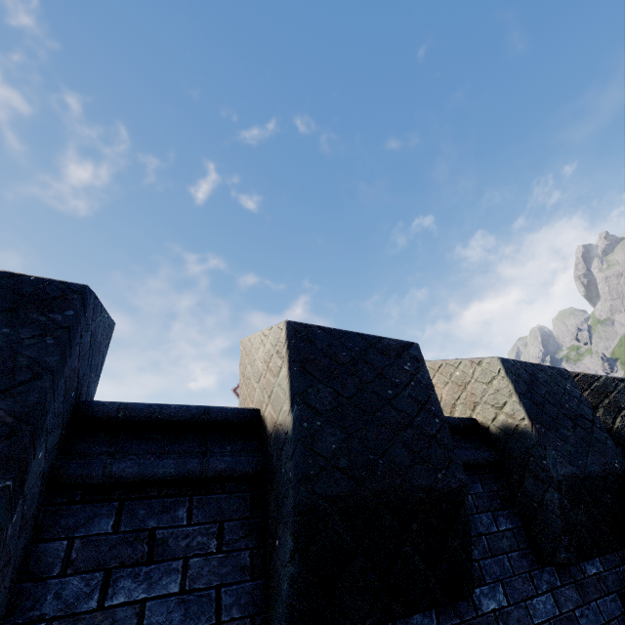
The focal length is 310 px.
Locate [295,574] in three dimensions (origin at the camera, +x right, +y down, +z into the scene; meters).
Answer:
(-0.09, 1.34, 1.59)

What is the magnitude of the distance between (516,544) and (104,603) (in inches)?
123

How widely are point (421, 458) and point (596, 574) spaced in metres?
2.57

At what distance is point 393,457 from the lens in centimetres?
207

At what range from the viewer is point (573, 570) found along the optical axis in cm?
288

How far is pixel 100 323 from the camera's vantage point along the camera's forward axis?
2.20m

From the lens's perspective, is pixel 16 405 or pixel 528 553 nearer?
pixel 16 405

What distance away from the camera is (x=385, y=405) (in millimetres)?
2289

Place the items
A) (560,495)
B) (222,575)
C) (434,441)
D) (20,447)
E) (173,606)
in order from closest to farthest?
(20,447)
(173,606)
(222,575)
(434,441)
(560,495)

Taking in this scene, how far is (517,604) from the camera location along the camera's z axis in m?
2.45

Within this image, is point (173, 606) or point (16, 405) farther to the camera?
point (173, 606)

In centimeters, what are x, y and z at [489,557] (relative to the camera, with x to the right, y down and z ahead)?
(146, 201, 257)

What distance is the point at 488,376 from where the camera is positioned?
3441mm

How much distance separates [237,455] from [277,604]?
2.64 feet

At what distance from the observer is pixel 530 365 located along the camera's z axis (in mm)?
3568

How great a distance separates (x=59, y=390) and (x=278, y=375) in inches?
47.7

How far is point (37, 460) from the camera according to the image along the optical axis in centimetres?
137

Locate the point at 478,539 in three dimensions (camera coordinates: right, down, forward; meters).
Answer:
(1.39, 1.90, 2.62)

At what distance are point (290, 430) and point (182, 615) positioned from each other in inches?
40.9

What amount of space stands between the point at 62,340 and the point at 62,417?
0.43 metres

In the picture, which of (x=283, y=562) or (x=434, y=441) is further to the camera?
(x=434, y=441)

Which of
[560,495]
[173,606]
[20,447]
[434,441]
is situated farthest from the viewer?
[560,495]

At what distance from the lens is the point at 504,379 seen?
129 inches
